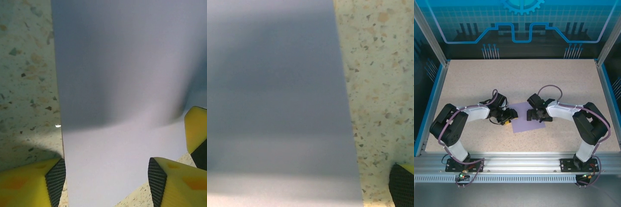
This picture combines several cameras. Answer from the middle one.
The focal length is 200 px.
Input: How much more must the gripper move forward for its fingers to be level with the sheet at pixel (240, 81), in centimeters?
Output: 1.6 cm
Input: hmm, the sheet at pixel (240, 81)... left of my hand or right?
Output: Left
Input: In the wrist image, what vertical offset does the sheet at pixel (240, 81) have from the end effector's pointing axis, in centimeters?
Output: Up by 4.2 cm
